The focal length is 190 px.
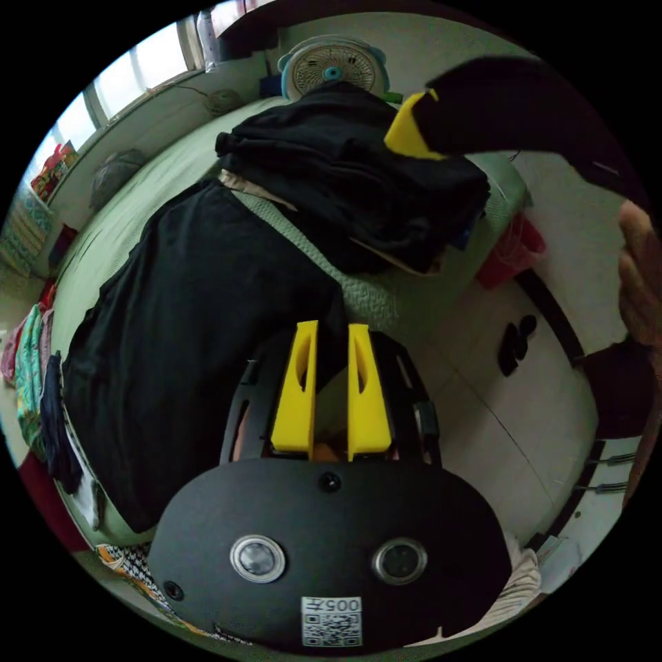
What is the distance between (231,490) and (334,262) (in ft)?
0.58

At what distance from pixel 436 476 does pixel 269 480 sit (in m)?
0.05

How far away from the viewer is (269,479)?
0.05 m

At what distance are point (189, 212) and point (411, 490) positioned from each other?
0.34 metres

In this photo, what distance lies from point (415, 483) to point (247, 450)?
0.06 meters

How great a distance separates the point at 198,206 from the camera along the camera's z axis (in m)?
0.19

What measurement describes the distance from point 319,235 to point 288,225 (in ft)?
0.15

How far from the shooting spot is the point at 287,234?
18.8 cm

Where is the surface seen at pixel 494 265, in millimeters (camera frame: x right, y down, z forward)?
(681, -301, 628)

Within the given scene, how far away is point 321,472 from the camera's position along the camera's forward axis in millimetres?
49

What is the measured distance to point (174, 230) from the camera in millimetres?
185

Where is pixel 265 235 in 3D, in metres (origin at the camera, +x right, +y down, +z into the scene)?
(-0.073, -0.105, 0.181)

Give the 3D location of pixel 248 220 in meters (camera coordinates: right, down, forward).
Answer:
(-0.101, -0.134, 0.189)

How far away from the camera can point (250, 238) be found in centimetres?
18.1

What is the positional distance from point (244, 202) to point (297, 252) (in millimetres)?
131

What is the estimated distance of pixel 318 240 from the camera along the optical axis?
0.582ft

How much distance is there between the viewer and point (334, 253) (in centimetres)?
17.3

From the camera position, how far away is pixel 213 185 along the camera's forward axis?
205 millimetres
